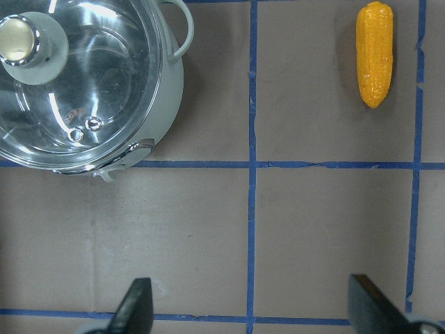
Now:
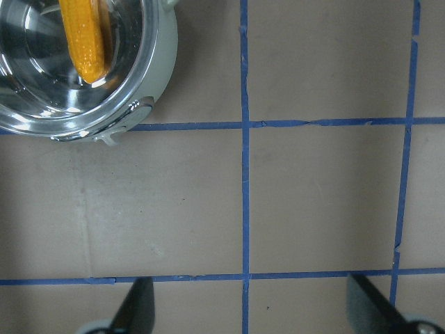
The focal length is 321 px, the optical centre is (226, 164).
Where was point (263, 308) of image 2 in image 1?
out of view
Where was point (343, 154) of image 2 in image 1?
[350, 197]
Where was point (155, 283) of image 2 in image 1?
[157, 321]
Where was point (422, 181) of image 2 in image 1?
[433, 228]
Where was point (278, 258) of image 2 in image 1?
[283, 302]
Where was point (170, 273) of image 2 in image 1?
[173, 312]
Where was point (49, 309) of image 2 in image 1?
out of view
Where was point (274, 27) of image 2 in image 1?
[282, 73]
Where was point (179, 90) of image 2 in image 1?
[189, 129]
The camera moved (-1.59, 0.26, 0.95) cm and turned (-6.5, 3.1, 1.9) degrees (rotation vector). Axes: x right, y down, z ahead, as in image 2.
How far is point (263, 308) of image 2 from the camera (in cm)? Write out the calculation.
Same point in image 1: out of view, so can't triangulate
Estimated depth: about 51.7 cm
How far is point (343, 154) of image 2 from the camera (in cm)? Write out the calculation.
Same point in image 1: (350, 197)
Lens distortion: small
With the camera's turn undone = (350, 197) rotated by (6.5, -3.1, -1.9) degrees = (330, 156)
Disparity in x = 330 - 343 = -13 px
Pixels from centre = 330 - 226 = 104 px
Depth = (focal length * move right - pixels from centre * move ahead) / disparity = (321 * (-1.59) - 104 * 0.95) / (-13) = (-510.39 - 98.8) / (-13) = -609.19 / (-13) = 46.9 cm
